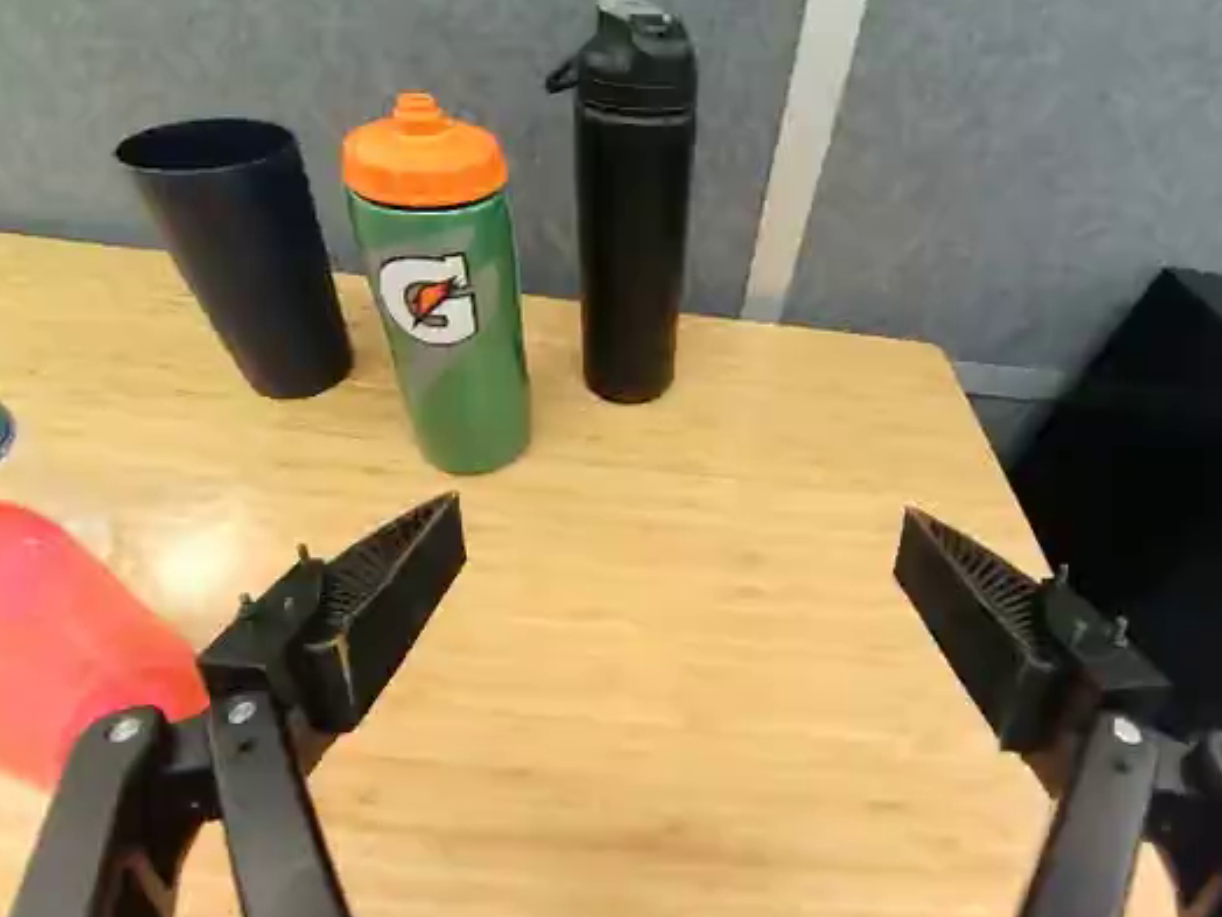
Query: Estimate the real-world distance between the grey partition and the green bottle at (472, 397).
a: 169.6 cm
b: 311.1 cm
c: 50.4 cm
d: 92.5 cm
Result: c
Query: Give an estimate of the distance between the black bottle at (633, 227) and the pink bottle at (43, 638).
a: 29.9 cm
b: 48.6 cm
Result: a
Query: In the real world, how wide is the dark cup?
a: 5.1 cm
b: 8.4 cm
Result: b
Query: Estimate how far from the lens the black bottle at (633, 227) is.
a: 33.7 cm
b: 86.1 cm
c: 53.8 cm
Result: a
